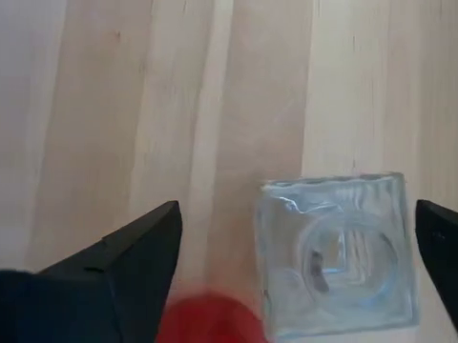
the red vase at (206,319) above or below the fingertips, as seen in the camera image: below
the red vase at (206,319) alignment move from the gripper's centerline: left by 42 mm, down by 74 mm
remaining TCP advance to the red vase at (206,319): 27 mm
